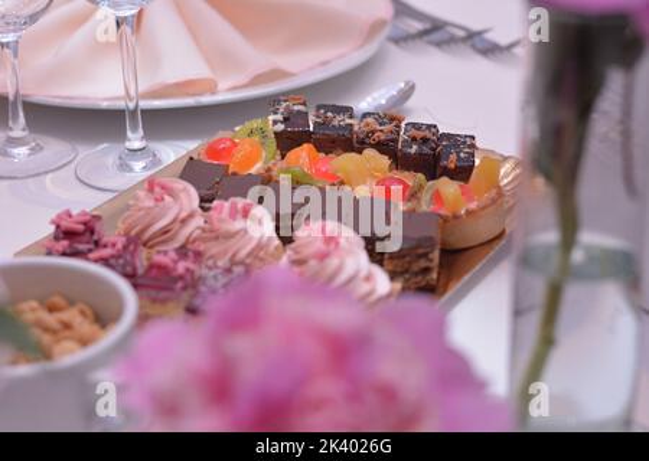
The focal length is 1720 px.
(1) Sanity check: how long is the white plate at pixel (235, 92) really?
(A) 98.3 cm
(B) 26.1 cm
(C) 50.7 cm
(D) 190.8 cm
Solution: (B)
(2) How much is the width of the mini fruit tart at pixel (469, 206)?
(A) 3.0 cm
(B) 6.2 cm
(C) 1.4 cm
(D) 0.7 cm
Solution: (B)
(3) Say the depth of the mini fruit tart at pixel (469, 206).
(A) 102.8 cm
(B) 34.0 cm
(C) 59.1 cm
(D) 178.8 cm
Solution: (A)
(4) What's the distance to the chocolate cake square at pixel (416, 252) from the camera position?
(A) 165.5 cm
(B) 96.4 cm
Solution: (B)
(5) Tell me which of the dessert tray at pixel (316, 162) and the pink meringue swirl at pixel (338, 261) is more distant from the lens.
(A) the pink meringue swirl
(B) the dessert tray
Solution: (B)
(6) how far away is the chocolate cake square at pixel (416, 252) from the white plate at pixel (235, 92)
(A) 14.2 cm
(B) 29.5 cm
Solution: (B)
